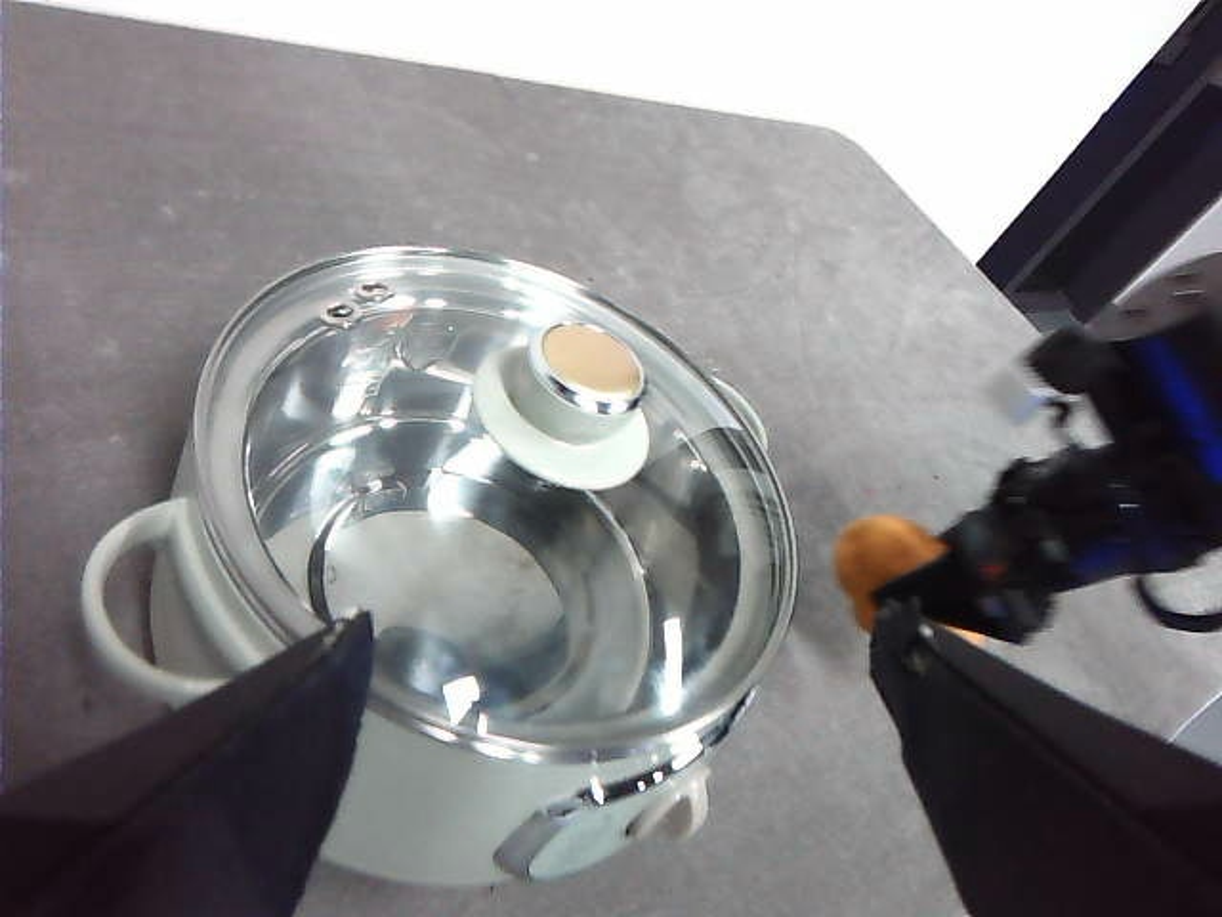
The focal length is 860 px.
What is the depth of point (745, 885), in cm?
41.4
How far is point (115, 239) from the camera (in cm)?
50.8
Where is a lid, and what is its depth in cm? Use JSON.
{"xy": [499, 497], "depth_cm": 44.0}
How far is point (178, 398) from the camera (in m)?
0.457
